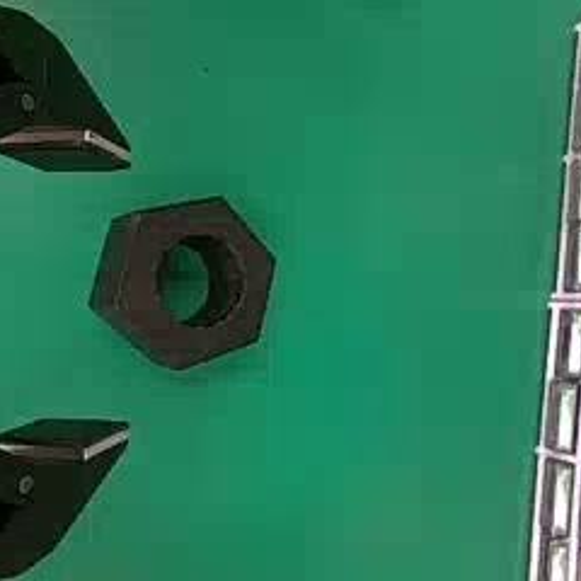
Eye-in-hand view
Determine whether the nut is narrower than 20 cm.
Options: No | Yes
Yes
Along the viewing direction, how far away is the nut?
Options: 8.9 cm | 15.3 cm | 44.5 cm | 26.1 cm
26.1 cm
